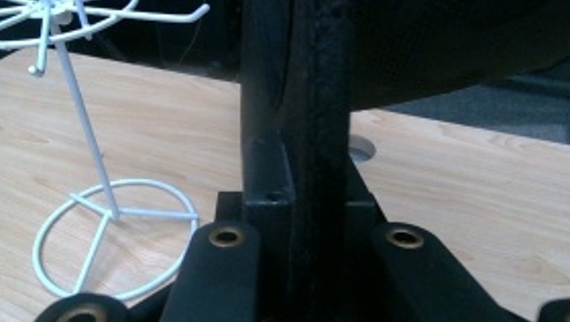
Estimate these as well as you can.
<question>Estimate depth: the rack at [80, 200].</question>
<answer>The camera is 39.2cm from the rack at [80, 200].</answer>
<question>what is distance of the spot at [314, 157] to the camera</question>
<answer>Around 6.2cm.</answer>
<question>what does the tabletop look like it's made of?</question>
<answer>it seems to be wood or a wood-look laminate.</answer>
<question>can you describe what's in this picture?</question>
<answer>a black gripper is in front of a light wood-grain table with a white wire stand on the left and a large dark object at the top.</answer>
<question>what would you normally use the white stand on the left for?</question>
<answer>hanging or displaying small items</answer>
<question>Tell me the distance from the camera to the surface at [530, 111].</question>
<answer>179.3cm.</answer>
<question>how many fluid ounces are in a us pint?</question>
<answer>there are 16 us fluid ounces in a us pint.</answer>
